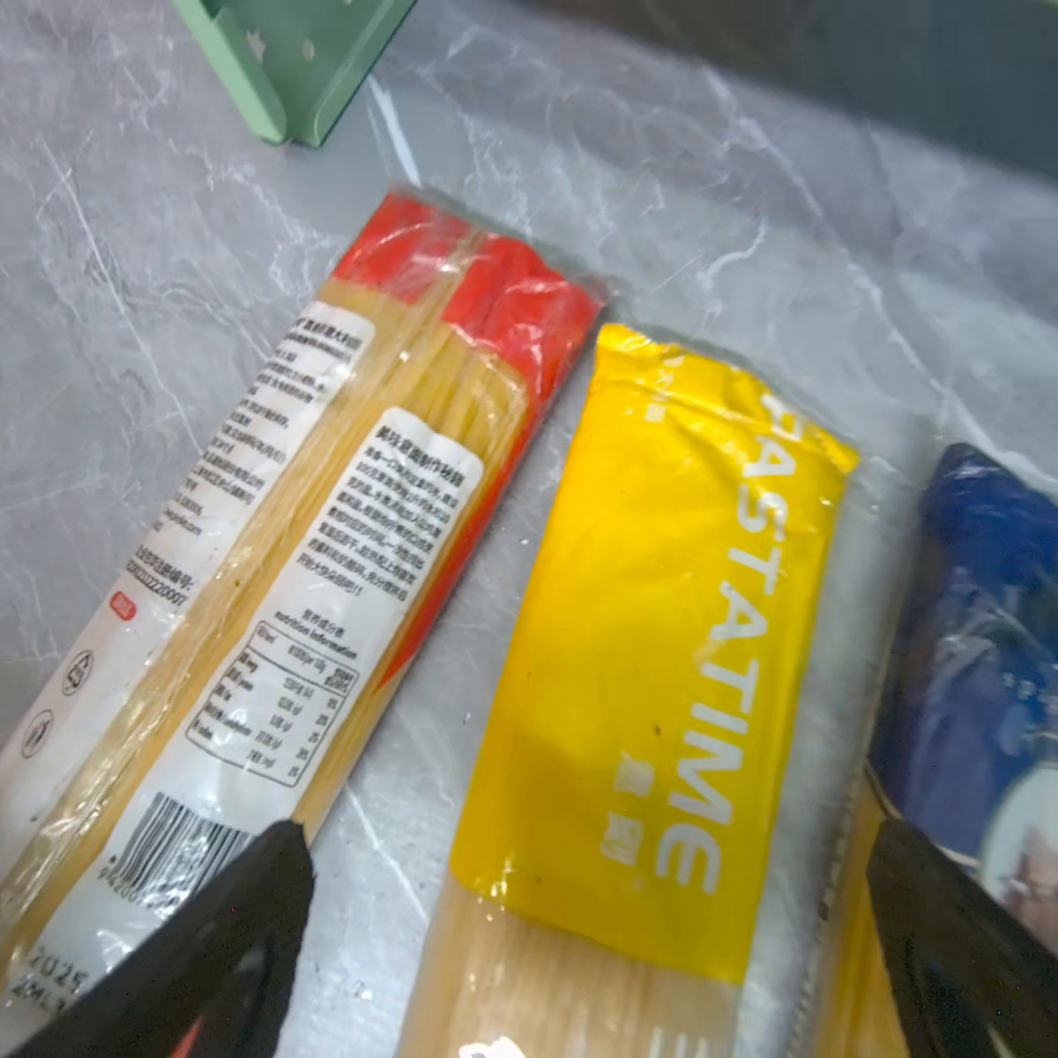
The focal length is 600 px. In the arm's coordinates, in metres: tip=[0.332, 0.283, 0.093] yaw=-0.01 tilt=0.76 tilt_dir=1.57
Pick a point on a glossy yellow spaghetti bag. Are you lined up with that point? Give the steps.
Glossy yellow spaghetti bag: pixel (592, 935)
Where the gripper would land, going straight down: (594, 804)
Error right in the image ~ -0.001 m
Error up in the image ~ -0.026 m
Image right, in the arm's axes = (cos(yaw), sin(yaw)) = (cos(-0.01), sin(-0.01)) = (1.000, -0.010)
Image up, in the arm's axes = (-sin(yaw), cos(yaw)) = (0.010, 1.000)
Move = error right * image right + error up * image up = -0.001 * (1.000, -0.010) + (-0.026) * (0.010, 1.000) = (-0.001, -0.026) m
Goal = tip + move = (0.332, 0.283) + (-0.001, -0.026) = (0.331, 0.257) m
Distance to move = sqrt((-0.001)**2 + (-0.026)**2) = 0.026 m
Lined up (within 0.02 m)? 0.026 >= 0.02, so no
